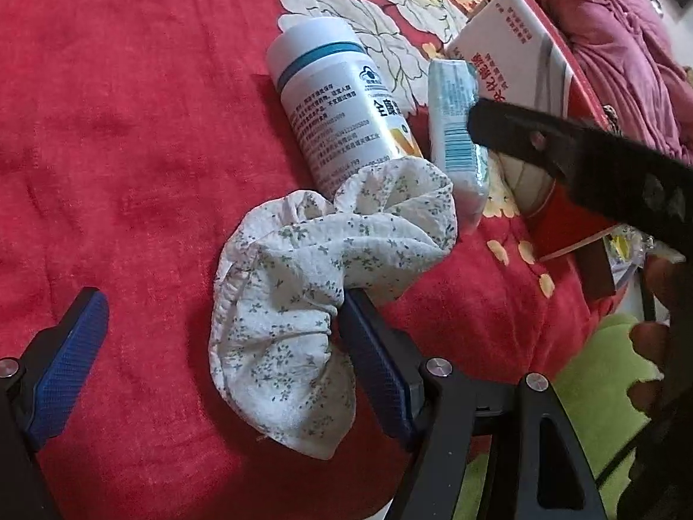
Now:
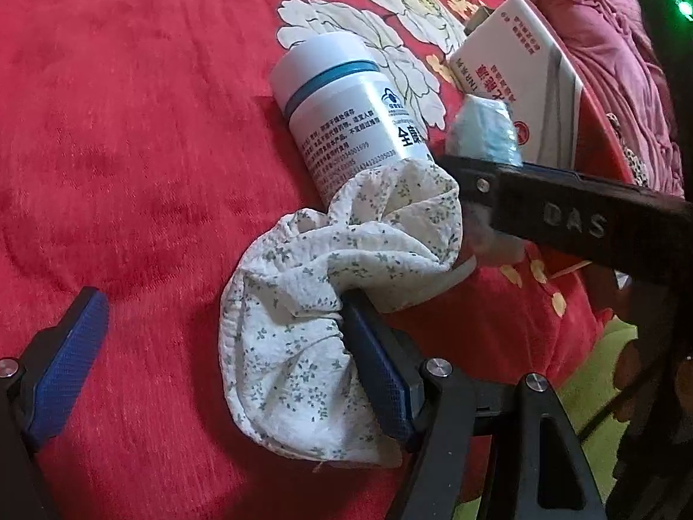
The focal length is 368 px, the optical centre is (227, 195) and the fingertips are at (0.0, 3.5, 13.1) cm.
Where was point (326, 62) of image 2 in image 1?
[313, 41]
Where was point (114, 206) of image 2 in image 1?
[125, 162]
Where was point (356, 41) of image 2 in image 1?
[344, 25]
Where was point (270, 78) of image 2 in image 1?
[266, 57]
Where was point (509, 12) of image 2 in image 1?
[503, 3]
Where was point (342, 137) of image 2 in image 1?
[321, 108]
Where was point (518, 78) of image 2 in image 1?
[511, 66]
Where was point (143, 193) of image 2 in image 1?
[150, 152]
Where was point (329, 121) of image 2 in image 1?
[311, 94]
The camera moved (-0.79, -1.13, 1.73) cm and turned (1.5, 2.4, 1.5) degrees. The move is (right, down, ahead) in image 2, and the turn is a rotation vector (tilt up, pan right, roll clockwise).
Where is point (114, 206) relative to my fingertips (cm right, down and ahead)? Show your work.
Same point in image 1: (125, 162)
Lens distortion: small
With the camera's turn undone = (125, 162) rotated by (-1.5, -2.4, -1.5) degrees = (108, 174)
Shift in y = 174 - 206 = -32 px
Pixels from centre = 174 - 195 = -21 px
Depth = (focal length * move down - pixels from centre * move ahead) / shift = (368 * (-1.13) - (-21) * 1.73) / (-32) = (-415.84 - (-36.33)) / (-32) = -379.51 / (-32) = 11.9 cm
Right of the camera ~ -3.8 cm
Down from the camera ~ 0.4 cm
From the fingertips = (right, down, depth) - fingertips = (-3.8, 0.4, 11.9) - (0.0, 3.5, 13.1) = (-3.8, -3.1, -1.2) cm
If I closed now, would that point be between the fingertips? no
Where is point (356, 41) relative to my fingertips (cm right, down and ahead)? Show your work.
Same point in image 1: (344, 25)
Lens distortion: large, but it has little effect on this depth
With the camera's turn undone = (344, 25) rotated by (-1.5, -2.4, -1.5) degrees = (322, 36)
Shift in x = 322 - 356 = -34 px
Pixels from centre = 322 - 227 = 95 px
Depth = (focal length * move right - pixels from centre * move ahead) / shift = (368 * (-0.79) - 95 * 1.73) / (-34) = (-290.72 - 164.35) / (-34) = -455.07 / (-34) = 13.4 cm
Right of the camera ~ 5.3 cm
Down from the camera ~ -6.3 cm
From the fingertips = (right, down, depth) - fingertips = (5.3, -6.3, 13.4) - (0.0, 3.5, 13.1) = (5.3, -9.8, 0.3) cm
If I closed now, would that point be between the fingertips? no
